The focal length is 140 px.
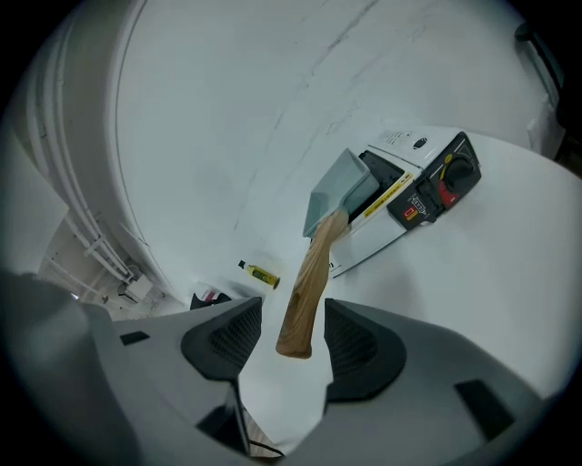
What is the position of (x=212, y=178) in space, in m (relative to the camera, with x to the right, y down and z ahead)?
(-0.315, -0.214, 0.478)

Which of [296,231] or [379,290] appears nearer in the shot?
[379,290]

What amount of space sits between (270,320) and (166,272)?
7.186ft

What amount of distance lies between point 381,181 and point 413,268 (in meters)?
0.14

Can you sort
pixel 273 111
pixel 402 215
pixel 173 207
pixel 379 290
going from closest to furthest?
pixel 402 215 < pixel 379 290 < pixel 273 111 < pixel 173 207

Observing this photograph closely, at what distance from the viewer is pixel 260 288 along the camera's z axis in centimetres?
99.7

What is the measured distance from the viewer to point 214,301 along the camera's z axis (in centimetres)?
100.7

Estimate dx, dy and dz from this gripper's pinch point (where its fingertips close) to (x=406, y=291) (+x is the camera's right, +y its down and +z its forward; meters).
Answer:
(0.161, 0.026, 0.038)

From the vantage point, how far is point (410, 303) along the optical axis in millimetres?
132

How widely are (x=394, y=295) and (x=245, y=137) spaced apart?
517 mm

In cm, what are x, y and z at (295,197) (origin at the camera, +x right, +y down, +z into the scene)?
(1.0, -12.3, 45.8)

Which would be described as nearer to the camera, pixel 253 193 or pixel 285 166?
pixel 285 166

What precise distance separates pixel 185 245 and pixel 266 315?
0.81 m

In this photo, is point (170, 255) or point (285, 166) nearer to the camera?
point (285, 166)

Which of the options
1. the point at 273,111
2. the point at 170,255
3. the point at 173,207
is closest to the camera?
the point at 273,111

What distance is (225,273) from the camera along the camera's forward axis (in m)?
0.98

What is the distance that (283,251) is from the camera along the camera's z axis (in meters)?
0.65

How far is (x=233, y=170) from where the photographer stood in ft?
1.45

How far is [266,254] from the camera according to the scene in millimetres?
693

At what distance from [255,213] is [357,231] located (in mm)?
434

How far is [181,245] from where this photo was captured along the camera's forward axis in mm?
901

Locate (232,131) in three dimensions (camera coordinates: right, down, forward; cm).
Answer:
(-18.7, -31.8, 35.3)

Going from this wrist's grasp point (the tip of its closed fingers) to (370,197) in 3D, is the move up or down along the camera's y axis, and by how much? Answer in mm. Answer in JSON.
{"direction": "up", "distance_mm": 106}

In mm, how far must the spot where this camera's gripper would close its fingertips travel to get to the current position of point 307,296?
20

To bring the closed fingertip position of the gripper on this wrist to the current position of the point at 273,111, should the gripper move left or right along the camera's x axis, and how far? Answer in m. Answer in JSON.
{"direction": "left", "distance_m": 0.045}

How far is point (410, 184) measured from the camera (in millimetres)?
128

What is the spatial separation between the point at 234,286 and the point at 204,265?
31.1 centimetres
